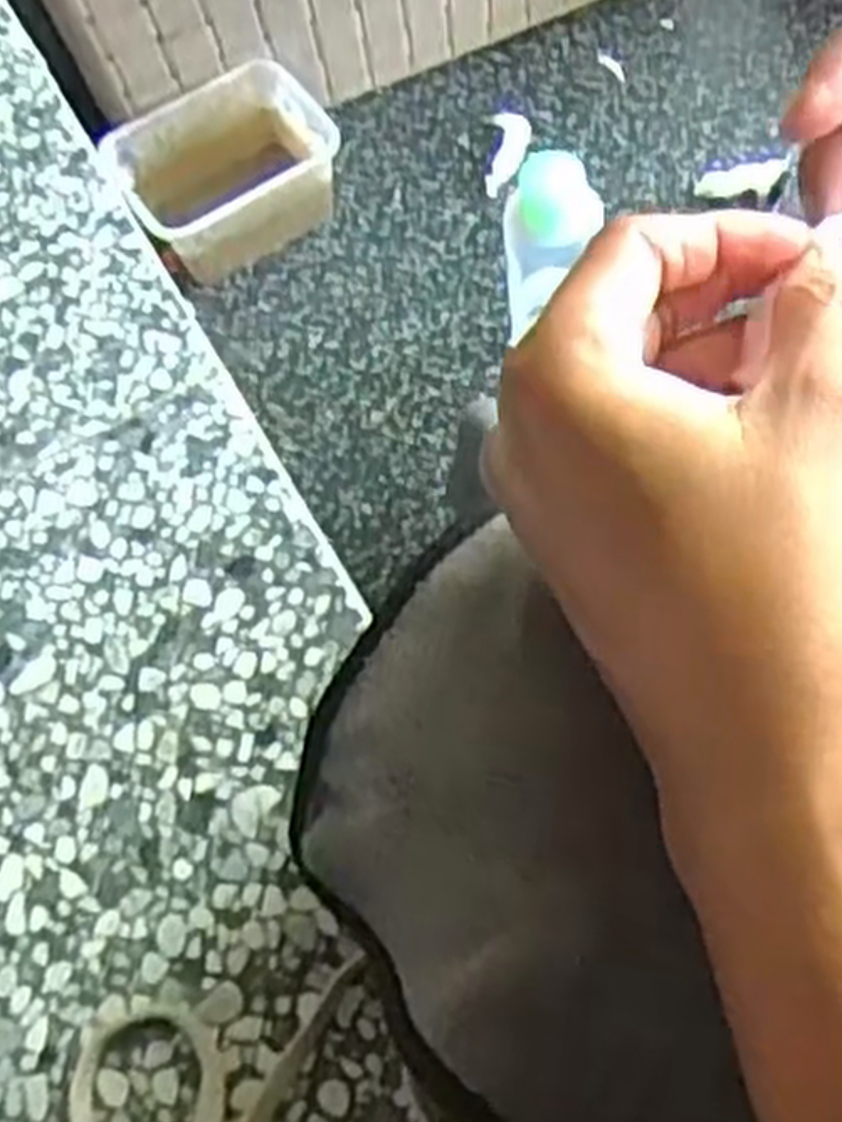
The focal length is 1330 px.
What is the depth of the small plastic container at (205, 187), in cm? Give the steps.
Endpoints: (135, 221), (330, 116)
Real size ≈ 11.4 cm
Size in pixels = √((330 - 135)² + (221 - 116)²) = 221 px
Depth = focal length × real size / size in pixels = 1330 × 11.4 / 221 = 68.6 cm
